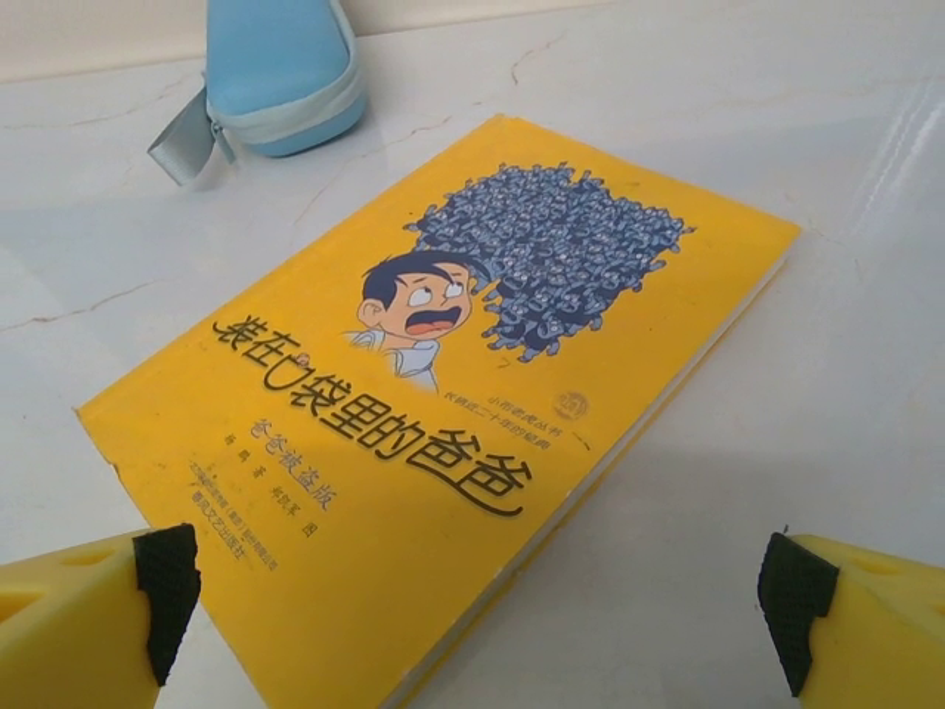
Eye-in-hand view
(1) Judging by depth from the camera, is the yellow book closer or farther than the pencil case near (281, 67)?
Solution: closer
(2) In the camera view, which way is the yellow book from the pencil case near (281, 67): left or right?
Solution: right
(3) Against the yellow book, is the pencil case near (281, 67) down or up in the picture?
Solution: up
